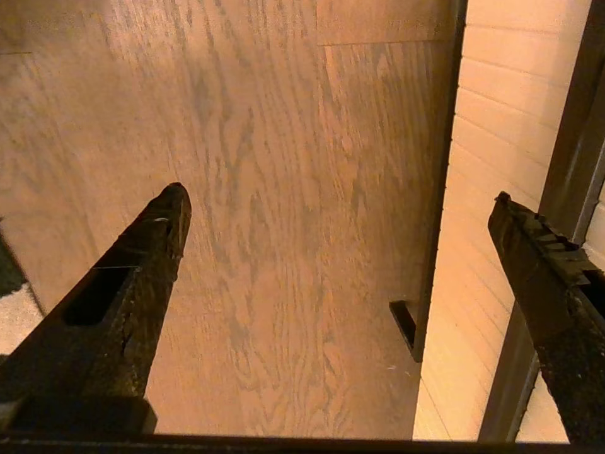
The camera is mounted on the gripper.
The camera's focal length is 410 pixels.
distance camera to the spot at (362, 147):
441 millimeters
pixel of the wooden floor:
(253, 190)
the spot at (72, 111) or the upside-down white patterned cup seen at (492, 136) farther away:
not in the image
